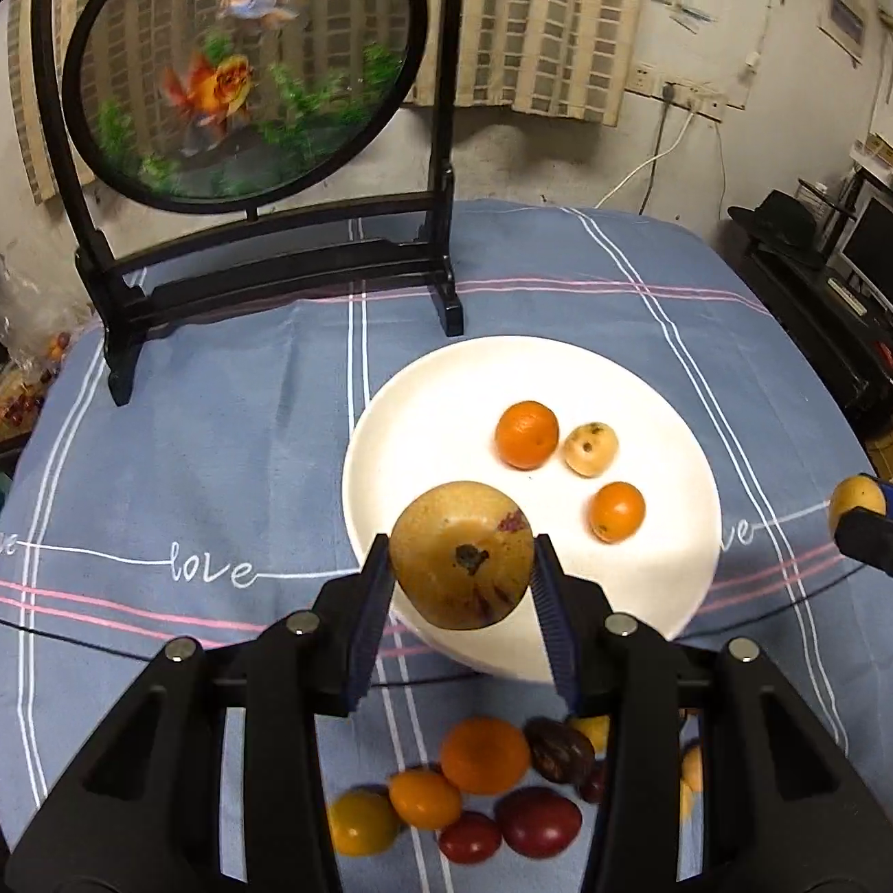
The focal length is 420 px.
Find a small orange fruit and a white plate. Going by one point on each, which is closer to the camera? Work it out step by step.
Small orange fruit: at (527, 432), depth ≈ 26.7 cm
White plate: at (424, 432), depth ≈ 29.5 cm
Depths: 26.7 < 29.5
Closer: small orange fruit
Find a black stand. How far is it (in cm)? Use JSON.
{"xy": [130, 314], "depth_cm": 31.9}
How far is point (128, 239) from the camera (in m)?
0.776
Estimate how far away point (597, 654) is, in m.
0.071
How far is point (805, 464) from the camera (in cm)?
30.3
